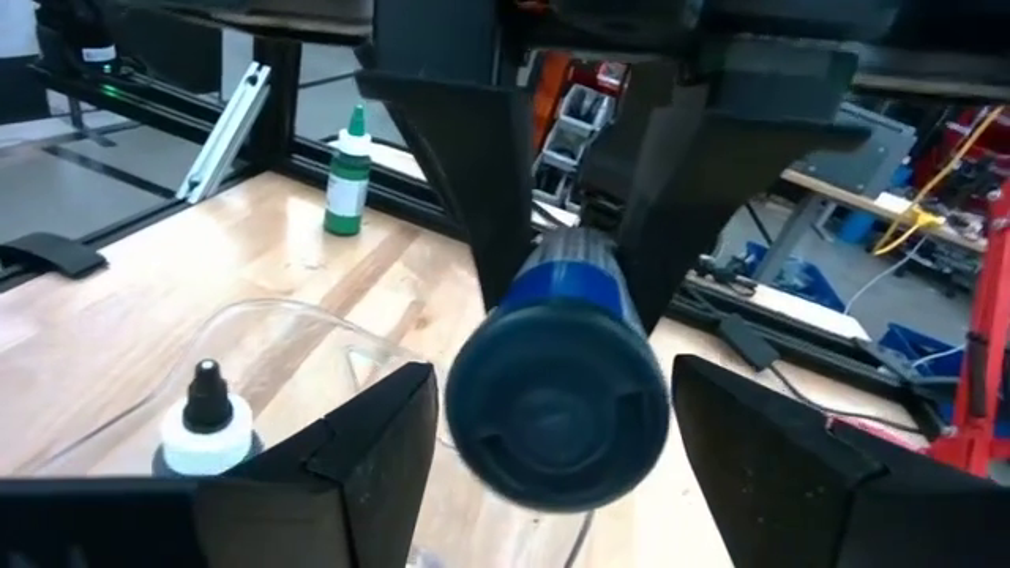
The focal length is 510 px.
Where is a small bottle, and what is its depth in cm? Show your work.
Pixel: (352, 147)
Opposite edges: (341, 235), (357, 106)
Apparent size = √((357 - 341)² + (235 - 106)²) = 130 px
Physical size ≈ 11.7 cm
Distance from the camera = focal length · physical size / apparent size = 510 · 11.7 / 130 = 45.9 cm
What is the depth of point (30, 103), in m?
2.05
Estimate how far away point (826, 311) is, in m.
0.64
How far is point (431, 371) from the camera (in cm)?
9.5
